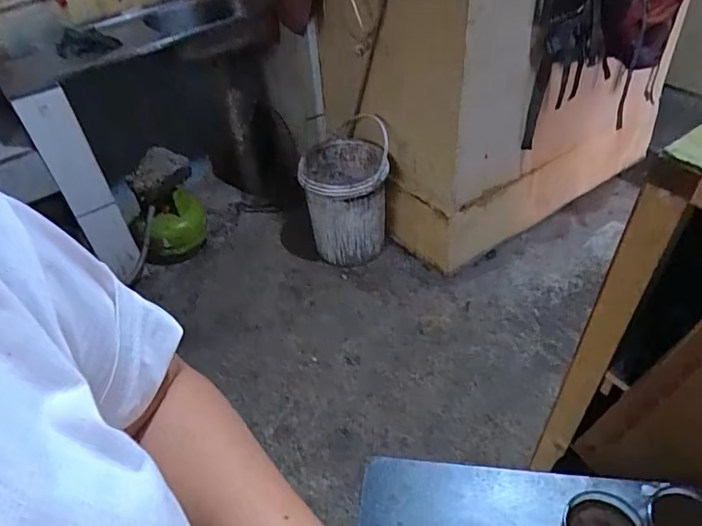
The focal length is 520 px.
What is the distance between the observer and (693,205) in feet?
1.76

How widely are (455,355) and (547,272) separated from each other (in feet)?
1.63

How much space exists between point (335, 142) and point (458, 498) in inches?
53.37

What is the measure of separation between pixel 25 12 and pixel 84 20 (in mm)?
157

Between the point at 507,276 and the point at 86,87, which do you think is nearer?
the point at 86,87

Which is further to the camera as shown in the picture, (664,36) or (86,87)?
(664,36)

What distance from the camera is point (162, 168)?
167.7 centimetres

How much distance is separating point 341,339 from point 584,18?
46.55 inches

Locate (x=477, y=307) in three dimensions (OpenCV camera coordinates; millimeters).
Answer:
(412, 145, 1708)

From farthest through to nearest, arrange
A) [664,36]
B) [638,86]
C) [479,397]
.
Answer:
1. [638,86]
2. [664,36]
3. [479,397]

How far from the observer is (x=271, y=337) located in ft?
5.31

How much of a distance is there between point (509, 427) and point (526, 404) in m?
0.09

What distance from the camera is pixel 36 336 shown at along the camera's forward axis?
0.721ft

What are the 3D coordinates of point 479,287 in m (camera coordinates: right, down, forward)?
(0.431, 0.082, 1.765)

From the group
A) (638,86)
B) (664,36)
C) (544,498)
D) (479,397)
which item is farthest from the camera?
(638,86)

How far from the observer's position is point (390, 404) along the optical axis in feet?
4.81

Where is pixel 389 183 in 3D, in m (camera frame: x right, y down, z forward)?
(0.124, -0.259, 1.710)

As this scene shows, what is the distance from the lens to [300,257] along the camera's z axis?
1833 mm

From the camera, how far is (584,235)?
1932 mm

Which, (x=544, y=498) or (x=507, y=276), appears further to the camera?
(x=507, y=276)

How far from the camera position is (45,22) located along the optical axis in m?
1.48

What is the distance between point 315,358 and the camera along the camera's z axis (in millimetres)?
1577

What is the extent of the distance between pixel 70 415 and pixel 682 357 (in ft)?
1.91
